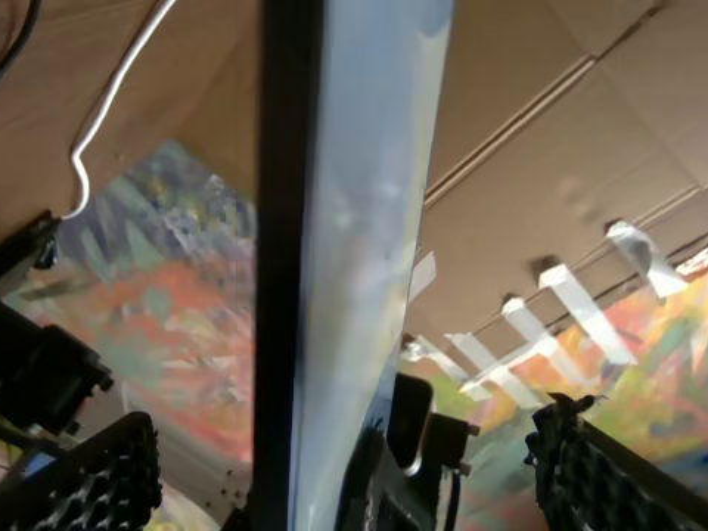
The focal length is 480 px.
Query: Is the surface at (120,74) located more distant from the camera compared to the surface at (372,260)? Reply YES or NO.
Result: YES.
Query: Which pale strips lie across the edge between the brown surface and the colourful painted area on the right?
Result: Strips of tape
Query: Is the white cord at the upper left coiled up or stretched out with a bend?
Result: The white cord is stretched out with a bend in it.
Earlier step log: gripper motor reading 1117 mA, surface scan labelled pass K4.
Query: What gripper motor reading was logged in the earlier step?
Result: 1117 mA
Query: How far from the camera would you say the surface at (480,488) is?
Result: 56.0 in.
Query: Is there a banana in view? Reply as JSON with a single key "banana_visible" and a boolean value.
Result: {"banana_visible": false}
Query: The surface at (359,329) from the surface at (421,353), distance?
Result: 42.5 in.
